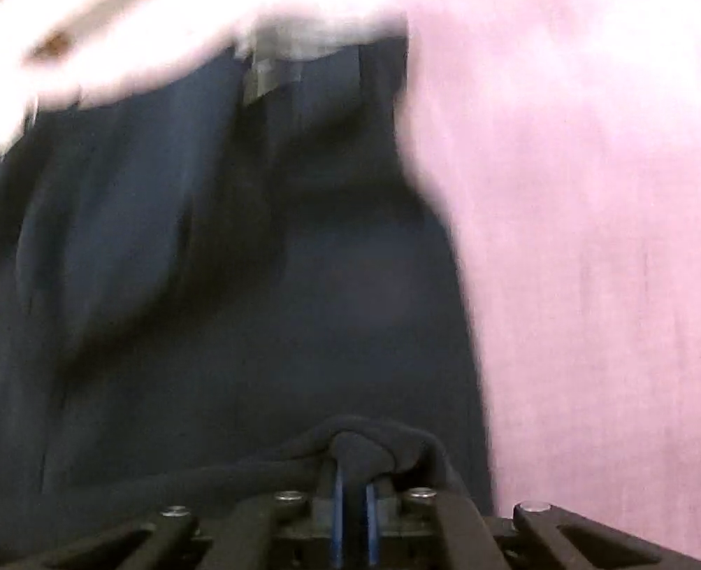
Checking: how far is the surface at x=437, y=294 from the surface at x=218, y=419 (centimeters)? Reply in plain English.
The surface at x=437, y=294 and the surface at x=218, y=419 are 13.2 centimetres apart.
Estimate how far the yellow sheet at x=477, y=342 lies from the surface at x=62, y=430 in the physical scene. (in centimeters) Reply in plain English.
There isn't a yellow sheet in this view.
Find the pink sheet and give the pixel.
x=661, y=275
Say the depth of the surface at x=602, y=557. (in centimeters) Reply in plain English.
In this image, the depth of the surface at x=602, y=557 is roughly 6.9 centimetres.
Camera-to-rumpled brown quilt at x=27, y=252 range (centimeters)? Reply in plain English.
I can't spot any rumpled brown quilt.
